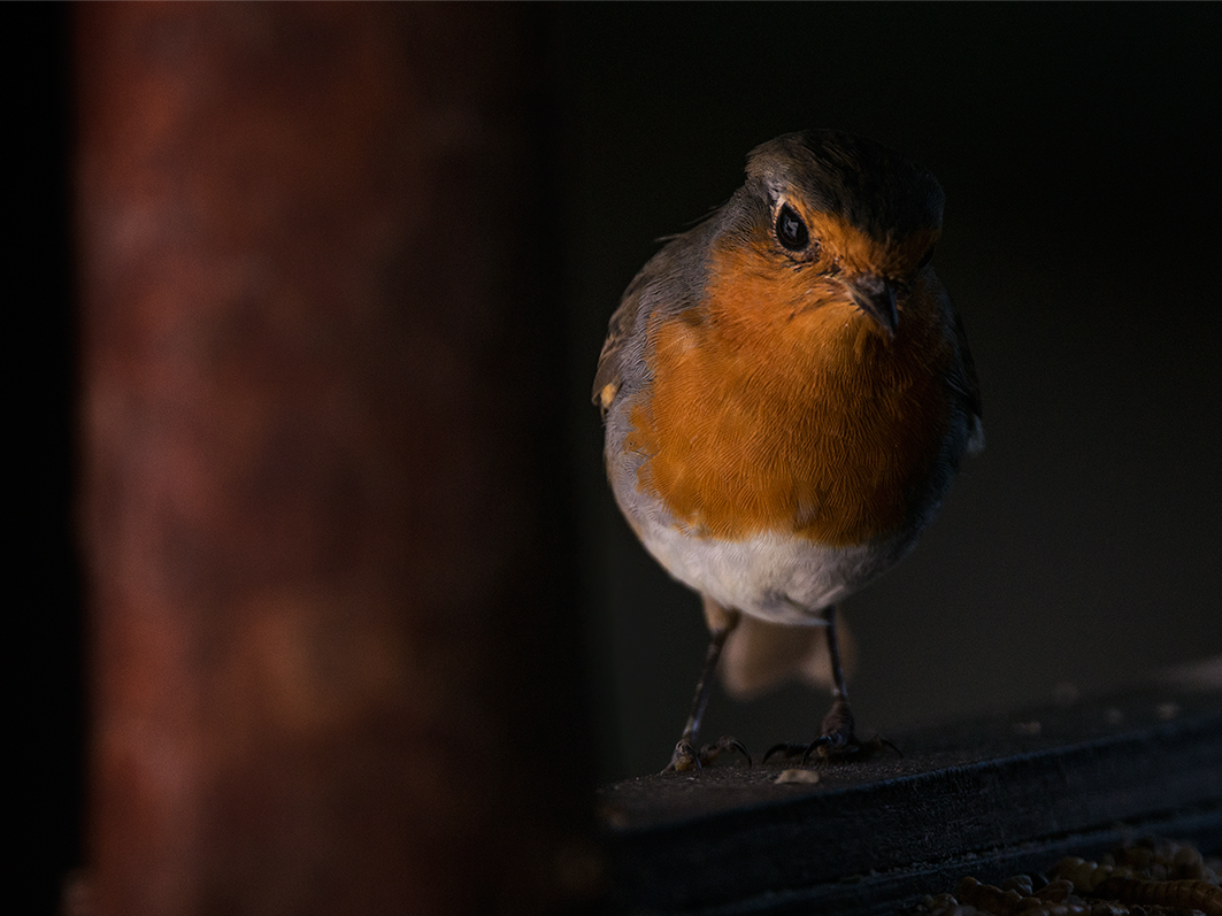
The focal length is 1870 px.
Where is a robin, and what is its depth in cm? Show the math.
Location: (791, 401)
Edge pixels: (736, 748), (829, 131)
Span in the image = √((829 − 736)² + (748 − 131)²) = 624 px
Actual span ≈ 11.0 cm
Depth = focal length × actual span ÷ span in the image = 1870 × 11.0 ÷ 624 = 33.0 cm
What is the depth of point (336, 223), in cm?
23.5
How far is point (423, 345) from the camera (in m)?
0.238
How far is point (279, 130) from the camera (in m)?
0.234
